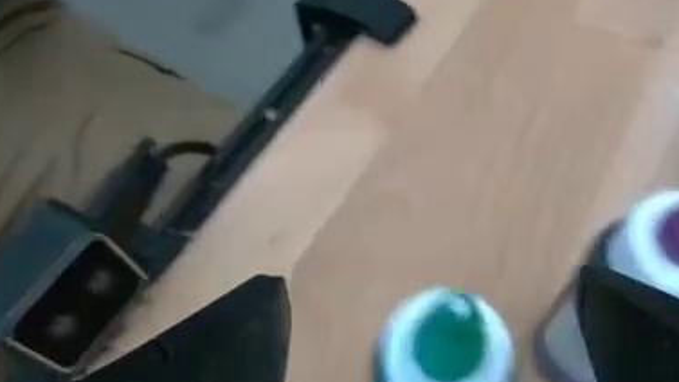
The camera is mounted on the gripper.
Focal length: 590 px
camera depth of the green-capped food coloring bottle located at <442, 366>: 10.9 centimeters
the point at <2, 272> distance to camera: 18.6 centimeters
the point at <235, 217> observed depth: 24.6 centimeters
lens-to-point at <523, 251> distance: 22.4 centimeters
